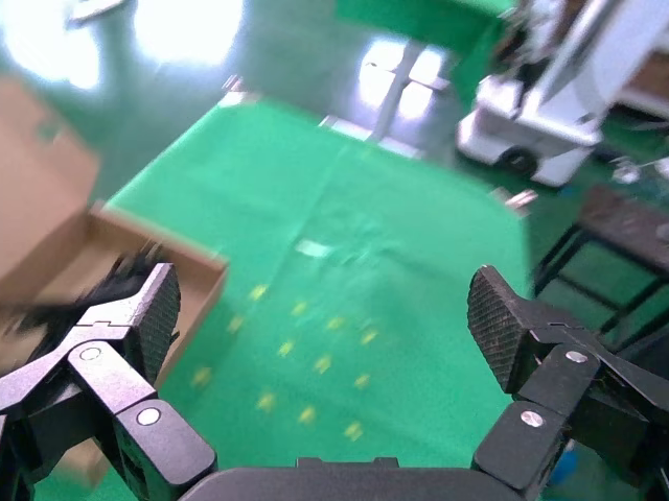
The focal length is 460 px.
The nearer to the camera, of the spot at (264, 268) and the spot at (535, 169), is the spot at (264, 268).
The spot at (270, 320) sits 0.519 m from the camera.
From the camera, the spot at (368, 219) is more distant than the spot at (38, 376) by 0.607 m.
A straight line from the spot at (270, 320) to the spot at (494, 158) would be 2.169 m long.
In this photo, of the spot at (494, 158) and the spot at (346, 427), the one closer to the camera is the spot at (346, 427).
